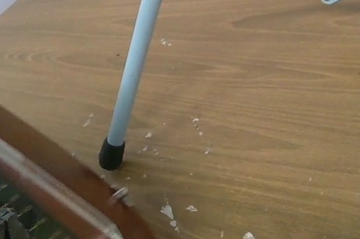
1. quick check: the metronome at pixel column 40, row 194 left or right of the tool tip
left
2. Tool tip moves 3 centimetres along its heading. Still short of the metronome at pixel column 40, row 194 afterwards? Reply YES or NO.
YES
